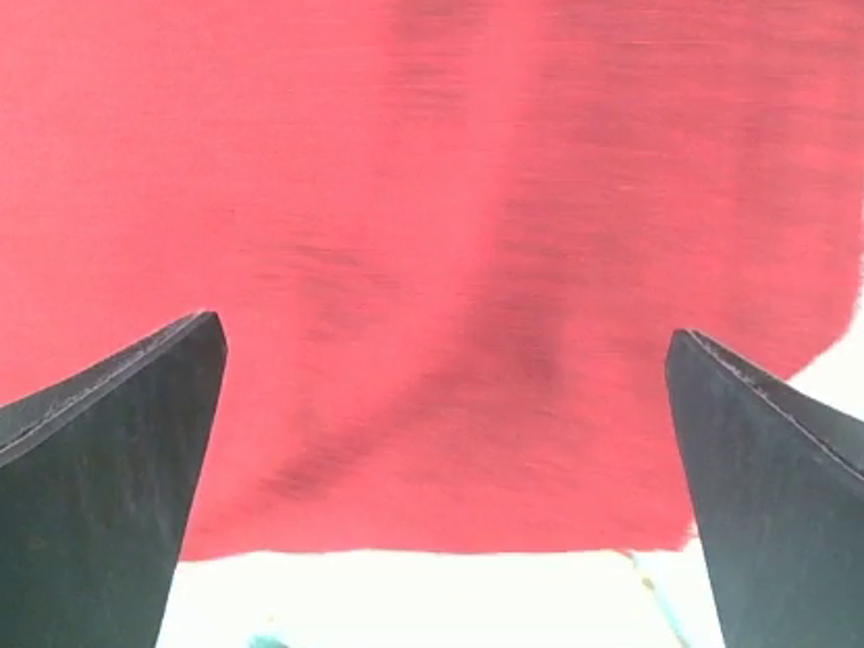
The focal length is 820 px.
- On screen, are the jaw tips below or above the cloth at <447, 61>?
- below
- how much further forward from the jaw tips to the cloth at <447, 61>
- about 9.4 centimeters
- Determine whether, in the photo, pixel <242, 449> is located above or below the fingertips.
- below
